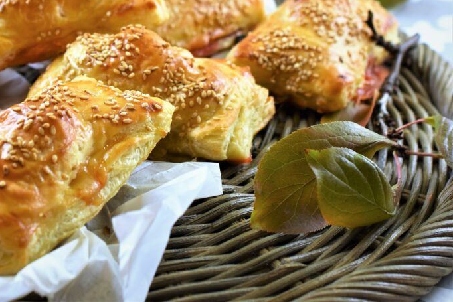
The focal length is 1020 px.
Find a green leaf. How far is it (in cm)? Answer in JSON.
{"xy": [298, 178], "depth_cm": 36.0}
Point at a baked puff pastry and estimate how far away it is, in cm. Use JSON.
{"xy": [26, 177], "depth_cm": 34.1}
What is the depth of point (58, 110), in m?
0.355
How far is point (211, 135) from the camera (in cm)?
38.2
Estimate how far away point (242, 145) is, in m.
0.389
